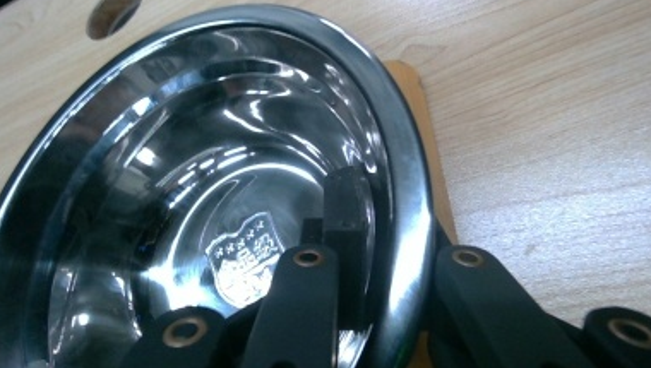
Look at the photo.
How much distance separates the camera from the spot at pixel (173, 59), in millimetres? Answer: 115 mm or so.
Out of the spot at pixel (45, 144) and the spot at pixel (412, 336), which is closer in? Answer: That's the spot at pixel (412, 336).
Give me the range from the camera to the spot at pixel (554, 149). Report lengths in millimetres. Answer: Around 110 mm.
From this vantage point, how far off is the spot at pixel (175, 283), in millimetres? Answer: 125 mm, roughly.
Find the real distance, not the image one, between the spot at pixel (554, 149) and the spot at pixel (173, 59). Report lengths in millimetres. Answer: I get 119 mm.
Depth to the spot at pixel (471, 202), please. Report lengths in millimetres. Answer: That's 114 mm.
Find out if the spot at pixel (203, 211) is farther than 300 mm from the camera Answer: no
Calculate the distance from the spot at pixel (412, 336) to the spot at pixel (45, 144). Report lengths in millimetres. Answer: My estimate is 115 mm.
